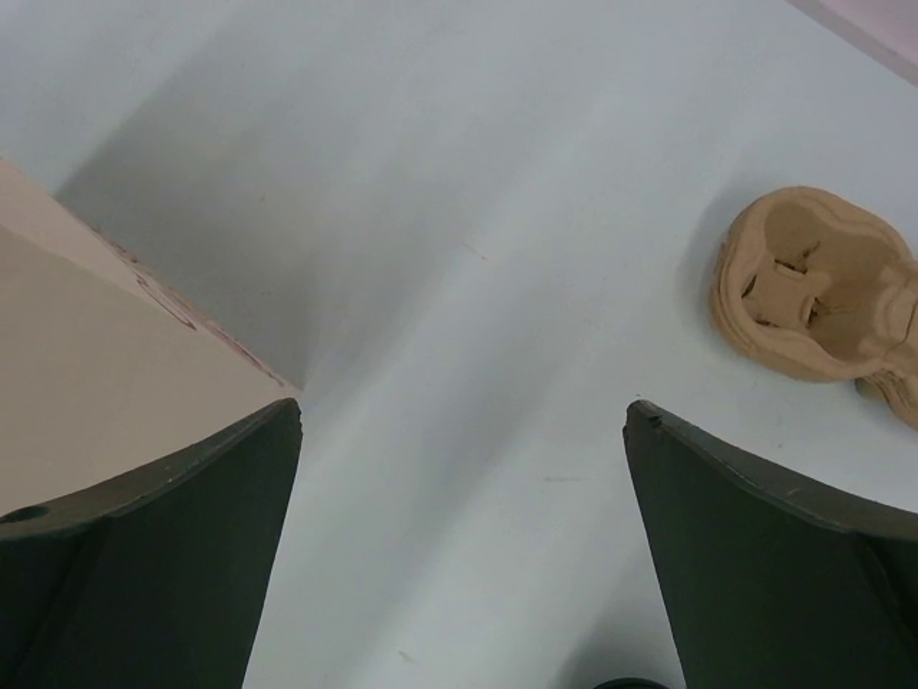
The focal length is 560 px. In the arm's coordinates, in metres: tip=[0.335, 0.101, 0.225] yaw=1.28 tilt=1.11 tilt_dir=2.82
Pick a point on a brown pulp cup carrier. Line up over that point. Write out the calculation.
Brown pulp cup carrier: at (814, 294)
Where the gripper would land: (443, 449)
Offset right in the image ≈ 0.236 m
Offset up in the image ≈ 0.096 m
Image right, in the arm's axes = (cos(yaw), sin(yaw)) = (cos(1.28), sin(1.28)) = (0.287, 0.958)
Image up, in the arm's axes = (-sin(yaw), cos(yaw)) = (-0.958, 0.287)
Move = offset right · image right + offset up · image up = 0.236 · (0.287, 0.958) + 0.096 · (-0.958, 0.287) = (-0.024, 0.254) m
New position = tip + move = (0.335, 0.101) + (-0.024, 0.254) = (0.311, 0.355) m
Distance to move = √((-0.024)² + 0.254²) = 0.255 m
Lined up before the move (within 0.02 m)? 0.255 ≥ 0.02, so no
